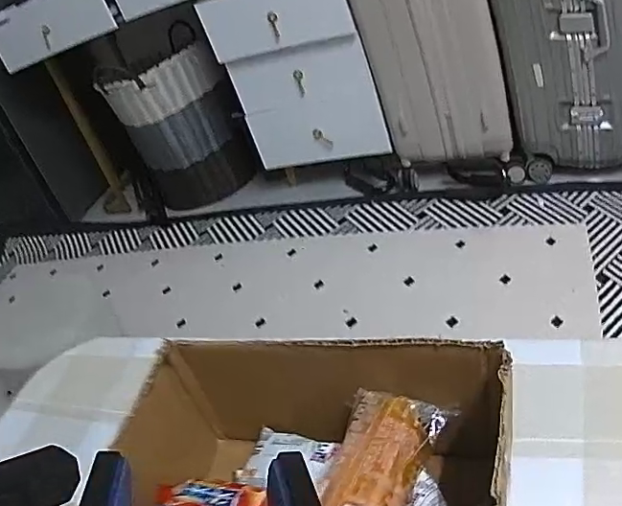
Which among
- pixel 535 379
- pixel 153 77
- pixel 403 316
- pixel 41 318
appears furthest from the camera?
pixel 153 77

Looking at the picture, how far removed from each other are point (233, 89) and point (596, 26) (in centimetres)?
112.6

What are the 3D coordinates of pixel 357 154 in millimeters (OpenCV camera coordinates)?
(141, -290, 1730)

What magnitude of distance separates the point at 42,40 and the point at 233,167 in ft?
2.49

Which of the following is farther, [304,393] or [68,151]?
[68,151]

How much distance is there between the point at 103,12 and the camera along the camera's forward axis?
1547 mm

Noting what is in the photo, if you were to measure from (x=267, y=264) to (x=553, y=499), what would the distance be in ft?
4.19

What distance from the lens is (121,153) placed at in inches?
80.97

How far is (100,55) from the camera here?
178.4 cm

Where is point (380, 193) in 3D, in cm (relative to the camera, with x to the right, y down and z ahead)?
(20.2, -17.2, 167.9)

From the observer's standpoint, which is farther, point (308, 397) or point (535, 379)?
point (535, 379)

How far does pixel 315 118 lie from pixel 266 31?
0.30 m

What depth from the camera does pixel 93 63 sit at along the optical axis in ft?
5.99

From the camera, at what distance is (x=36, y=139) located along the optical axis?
6.450 feet

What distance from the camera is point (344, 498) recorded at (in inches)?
10.09

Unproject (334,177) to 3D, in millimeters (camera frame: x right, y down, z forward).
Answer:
(79, -237, 1857)

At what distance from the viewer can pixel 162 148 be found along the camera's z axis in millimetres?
1832

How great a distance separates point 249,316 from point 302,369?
1.08 metres

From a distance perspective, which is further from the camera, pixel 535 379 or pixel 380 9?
pixel 380 9

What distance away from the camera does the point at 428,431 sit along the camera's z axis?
305 millimetres

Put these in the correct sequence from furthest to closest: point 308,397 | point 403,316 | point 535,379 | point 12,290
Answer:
point 12,290 > point 403,316 > point 535,379 > point 308,397

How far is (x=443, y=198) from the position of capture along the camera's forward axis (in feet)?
5.11

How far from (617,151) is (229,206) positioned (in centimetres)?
119.4
